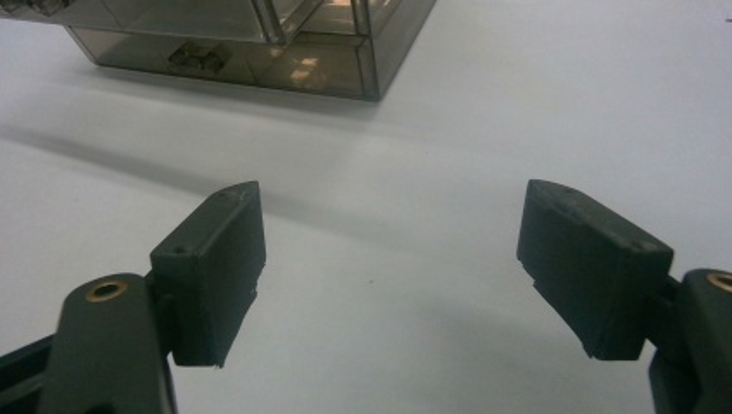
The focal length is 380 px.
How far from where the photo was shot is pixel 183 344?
2.83 inches

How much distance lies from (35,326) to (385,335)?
0.143 meters

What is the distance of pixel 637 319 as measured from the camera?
70 millimetres

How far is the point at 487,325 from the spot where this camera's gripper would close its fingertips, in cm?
5.0

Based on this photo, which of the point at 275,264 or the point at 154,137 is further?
the point at 154,137

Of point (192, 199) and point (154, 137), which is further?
point (154, 137)

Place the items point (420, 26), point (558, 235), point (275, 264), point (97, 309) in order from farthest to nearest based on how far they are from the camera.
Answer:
point (420, 26)
point (275, 264)
point (558, 235)
point (97, 309)

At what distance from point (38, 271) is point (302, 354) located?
0.442 ft

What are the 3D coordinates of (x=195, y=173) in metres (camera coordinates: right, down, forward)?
(-0.089, -0.017, 0.197)

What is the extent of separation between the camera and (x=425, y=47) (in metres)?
0.239

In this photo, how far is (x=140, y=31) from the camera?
148 millimetres

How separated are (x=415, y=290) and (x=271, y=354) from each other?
0.185 feet

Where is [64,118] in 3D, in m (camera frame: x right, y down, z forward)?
(-0.199, -0.059, 0.246)

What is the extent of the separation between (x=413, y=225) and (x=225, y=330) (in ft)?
0.315

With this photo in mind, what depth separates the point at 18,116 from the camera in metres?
0.256

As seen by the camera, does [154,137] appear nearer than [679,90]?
No

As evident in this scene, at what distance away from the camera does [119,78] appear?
26.9cm

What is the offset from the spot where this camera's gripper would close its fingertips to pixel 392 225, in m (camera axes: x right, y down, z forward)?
(0.003, 0.001, 0.047)

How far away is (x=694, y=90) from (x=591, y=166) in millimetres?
77

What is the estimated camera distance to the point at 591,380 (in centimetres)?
11.4

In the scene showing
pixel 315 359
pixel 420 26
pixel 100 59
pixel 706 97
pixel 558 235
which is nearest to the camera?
pixel 558 235

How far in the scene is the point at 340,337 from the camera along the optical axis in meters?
0.133

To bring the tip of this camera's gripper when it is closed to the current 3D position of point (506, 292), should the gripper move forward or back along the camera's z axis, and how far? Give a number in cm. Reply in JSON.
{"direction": "forward", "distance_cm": 2.2}

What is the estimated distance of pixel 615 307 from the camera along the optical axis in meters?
0.070

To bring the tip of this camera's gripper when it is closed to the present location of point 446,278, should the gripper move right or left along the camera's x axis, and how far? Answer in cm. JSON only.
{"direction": "right", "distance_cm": 2.2}

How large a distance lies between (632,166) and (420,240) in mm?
98

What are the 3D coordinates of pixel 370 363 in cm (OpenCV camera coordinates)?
(0.2, 5.3, 12.6)
